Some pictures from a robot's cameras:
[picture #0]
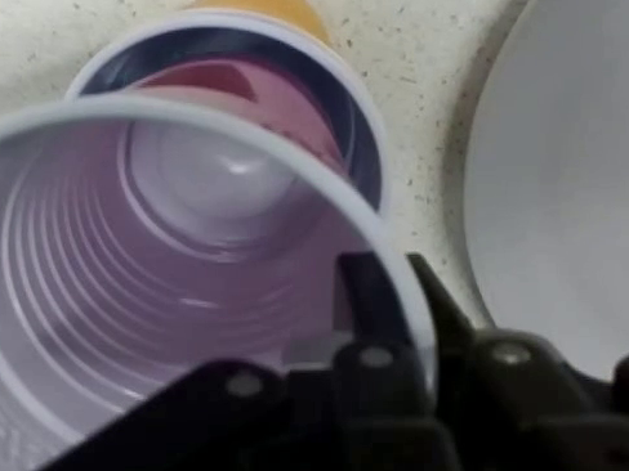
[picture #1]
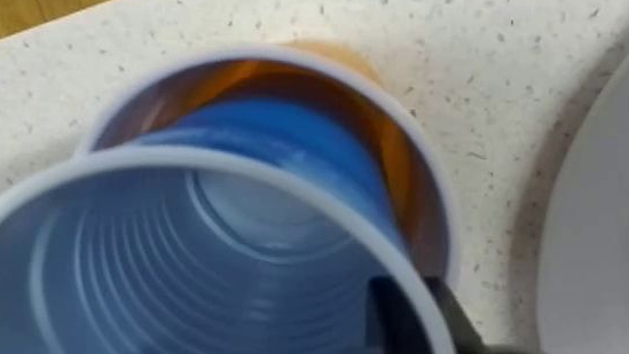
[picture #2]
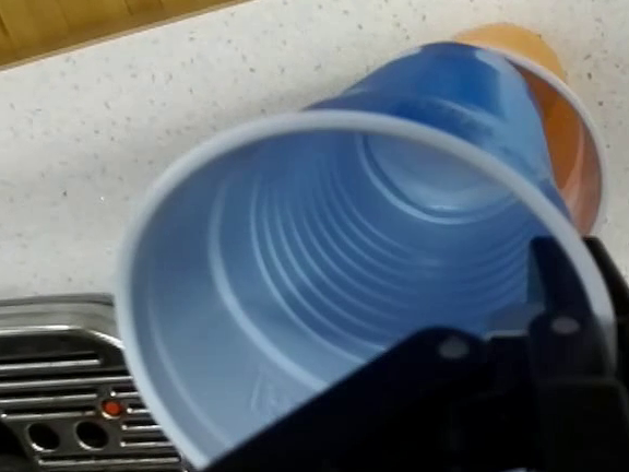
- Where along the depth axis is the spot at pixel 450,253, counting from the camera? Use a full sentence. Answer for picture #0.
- In camera coordinates, the spot at pixel 450,253 has a depth of 398 millimetres.
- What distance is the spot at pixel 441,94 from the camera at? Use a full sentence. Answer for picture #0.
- The estimated depth of the spot at pixel 441,94 from the camera is 369 millimetres.
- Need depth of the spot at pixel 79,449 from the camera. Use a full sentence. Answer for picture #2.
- The distance from the camera to the spot at pixel 79,449 is 466 millimetres.
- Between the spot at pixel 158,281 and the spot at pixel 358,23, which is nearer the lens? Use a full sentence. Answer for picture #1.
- Comparing the spot at pixel 358,23 and the spot at pixel 158,281, the smaller distance from the camera belongs to the spot at pixel 158,281.
